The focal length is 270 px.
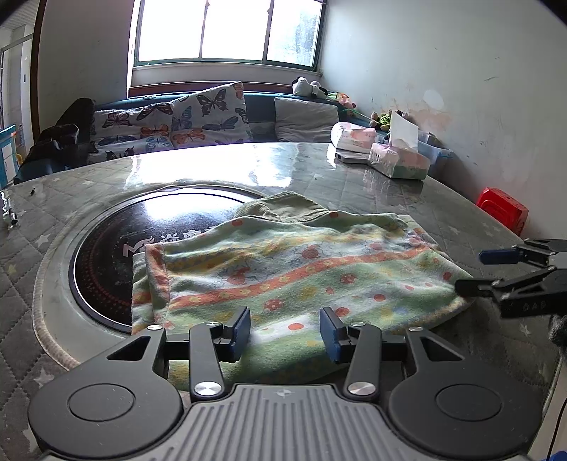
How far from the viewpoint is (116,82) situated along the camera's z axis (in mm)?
1337

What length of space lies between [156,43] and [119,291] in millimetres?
2846

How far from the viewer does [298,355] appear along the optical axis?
0.468 feet

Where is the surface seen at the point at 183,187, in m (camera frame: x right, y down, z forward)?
(-0.151, -0.091, 0.362)

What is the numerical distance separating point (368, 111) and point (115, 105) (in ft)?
7.152

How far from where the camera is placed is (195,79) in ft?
6.824

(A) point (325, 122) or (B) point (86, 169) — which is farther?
(A) point (325, 122)

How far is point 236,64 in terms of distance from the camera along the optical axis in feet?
7.144

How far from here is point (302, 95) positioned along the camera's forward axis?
204.6 cm

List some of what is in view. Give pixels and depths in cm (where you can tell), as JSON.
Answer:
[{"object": "round black hob", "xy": [106, 255], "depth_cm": 22.5}, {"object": "grey quilted table", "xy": [390, 198], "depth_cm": 41.4}, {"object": "pen", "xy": [11, 212]}, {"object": "folded green fleece garment", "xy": [290, 270], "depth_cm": 21.0}, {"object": "red stool", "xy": [503, 208], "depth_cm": 105.0}]

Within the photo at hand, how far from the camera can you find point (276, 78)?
2.440 m

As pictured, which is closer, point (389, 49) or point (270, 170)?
point (270, 170)

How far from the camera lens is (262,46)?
7.411ft

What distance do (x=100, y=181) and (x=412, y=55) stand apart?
7.716ft

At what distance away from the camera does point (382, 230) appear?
11.40 inches

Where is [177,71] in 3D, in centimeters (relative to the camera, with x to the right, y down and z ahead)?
(-104.2, -171.0, 195.0)

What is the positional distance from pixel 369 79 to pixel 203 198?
2489 mm

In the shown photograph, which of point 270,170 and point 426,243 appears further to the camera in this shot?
point 270,170
